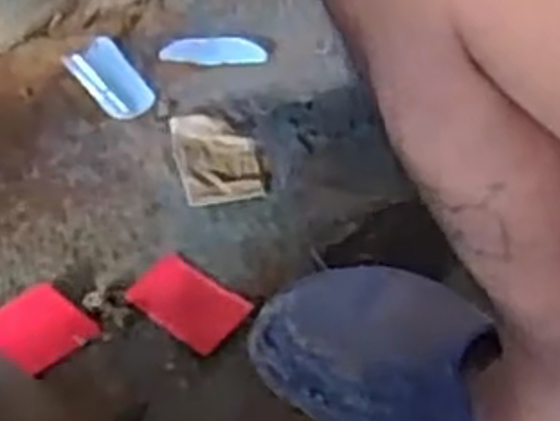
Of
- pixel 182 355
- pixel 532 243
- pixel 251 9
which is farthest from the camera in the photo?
pixel 251 9

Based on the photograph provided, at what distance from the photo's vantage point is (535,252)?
39.7 centimetres

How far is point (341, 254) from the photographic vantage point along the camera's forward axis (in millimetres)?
736

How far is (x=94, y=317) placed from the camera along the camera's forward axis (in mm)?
713

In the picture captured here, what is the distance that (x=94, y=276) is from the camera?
2.405 feet

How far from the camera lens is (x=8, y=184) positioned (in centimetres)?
77.8

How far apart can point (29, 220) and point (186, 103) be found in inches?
5.63

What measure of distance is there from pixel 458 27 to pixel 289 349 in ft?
1.198

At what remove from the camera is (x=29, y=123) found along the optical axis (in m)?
0.811

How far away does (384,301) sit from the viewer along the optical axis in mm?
654

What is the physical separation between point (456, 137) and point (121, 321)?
40.1cm

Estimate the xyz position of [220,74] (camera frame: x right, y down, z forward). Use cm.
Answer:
(-4.3, -9.9, 83.7)

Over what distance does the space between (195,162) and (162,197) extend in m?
0.033

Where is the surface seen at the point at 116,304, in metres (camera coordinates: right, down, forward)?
(-0.103, 0.060, 0.718)

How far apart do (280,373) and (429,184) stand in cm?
30.9

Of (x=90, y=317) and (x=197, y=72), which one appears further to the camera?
(x=197, y=72)

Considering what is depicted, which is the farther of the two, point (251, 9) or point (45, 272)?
point (251, 9)

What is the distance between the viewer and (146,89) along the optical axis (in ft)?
2.711

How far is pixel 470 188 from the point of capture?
0.372 meters

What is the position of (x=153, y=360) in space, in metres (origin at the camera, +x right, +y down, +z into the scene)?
(-0.077, 0.092, 0.696)

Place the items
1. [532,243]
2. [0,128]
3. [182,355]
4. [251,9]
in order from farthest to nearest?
[251,9] > [0,128] > [182,355] > [532,243]

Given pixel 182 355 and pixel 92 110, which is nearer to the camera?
pixel 182 355

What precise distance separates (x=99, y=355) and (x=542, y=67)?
44.1 centimetres
